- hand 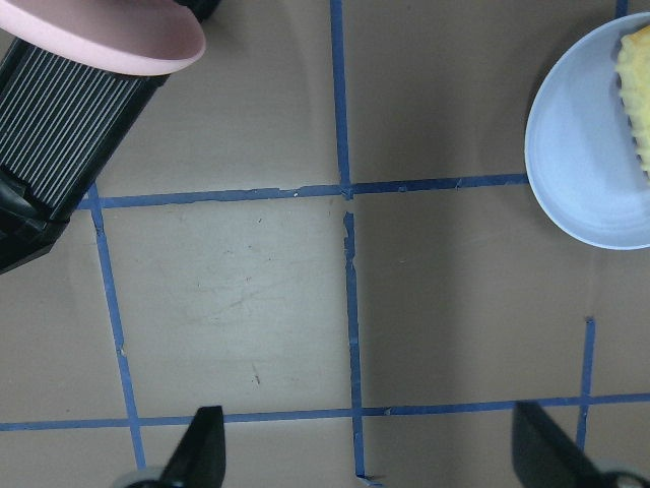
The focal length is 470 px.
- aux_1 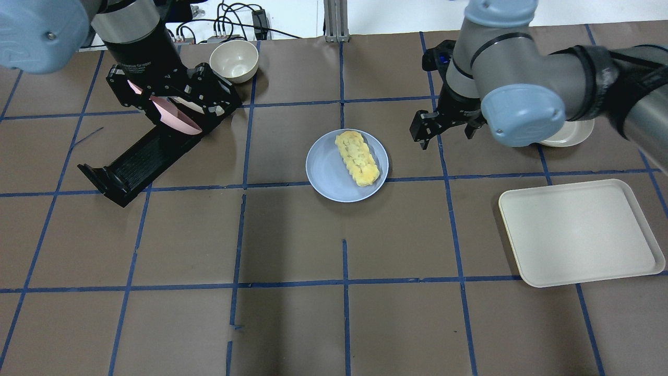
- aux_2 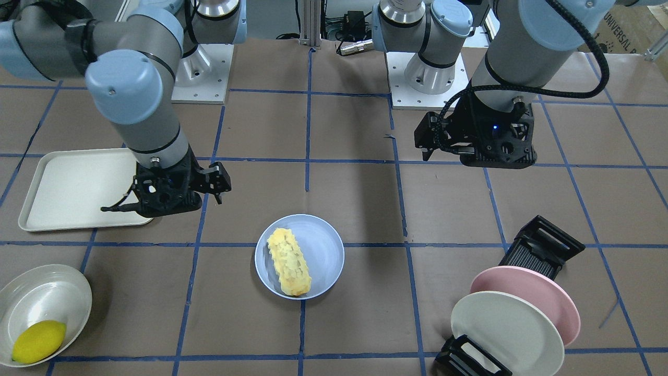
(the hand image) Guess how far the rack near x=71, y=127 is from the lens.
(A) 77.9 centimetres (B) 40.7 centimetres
(B) 40.7 centimetres
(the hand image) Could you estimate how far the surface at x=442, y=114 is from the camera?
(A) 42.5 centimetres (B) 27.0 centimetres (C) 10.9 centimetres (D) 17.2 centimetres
(A) 42.5 centimetres
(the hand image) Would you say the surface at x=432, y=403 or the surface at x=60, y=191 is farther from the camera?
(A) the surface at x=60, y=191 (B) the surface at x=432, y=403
(B) the surface at x=432, y=403
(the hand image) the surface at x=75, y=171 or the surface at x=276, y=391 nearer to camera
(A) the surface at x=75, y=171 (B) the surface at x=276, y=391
(A) the surface at x=75, y=171
